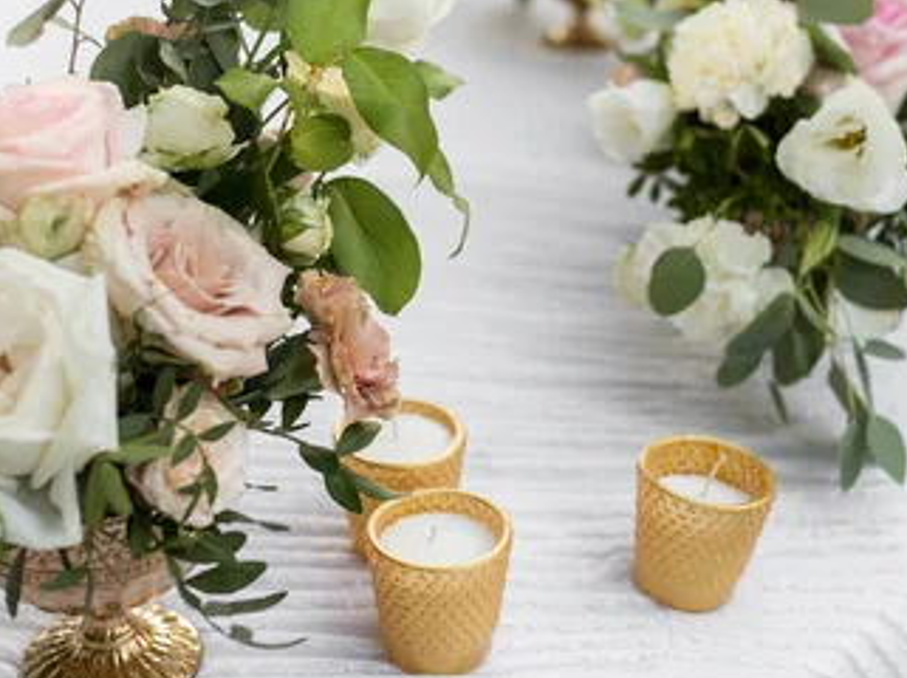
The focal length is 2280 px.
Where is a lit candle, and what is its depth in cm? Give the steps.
Pixel: (439, 540)
Opposite edges: (382, 540), (495, 540)
Apparent size = 495 - 382 = 113 px
Physical size: about 5.5 cm
Depth = focal length * physical size / apparent size = 2280 * 5.5 / 113 = 111.0 cm
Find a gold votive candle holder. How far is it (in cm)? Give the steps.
Pixel: (439, 591)
Opposite edges: (433, 673), (445, 490)
Apparent size = sqrt((445 - 433)^2 + (673 - 490)^2) = 183 px
Physical size: about 8.8 cm
Depth = focal length * physical size / apparent size = 2280 * 8.8 / 183 = 109.6 cm
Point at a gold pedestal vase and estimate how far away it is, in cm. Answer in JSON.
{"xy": [105, 634], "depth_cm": 109.7}
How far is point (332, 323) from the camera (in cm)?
102.0
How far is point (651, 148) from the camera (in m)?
1.346
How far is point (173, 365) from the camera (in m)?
0.963
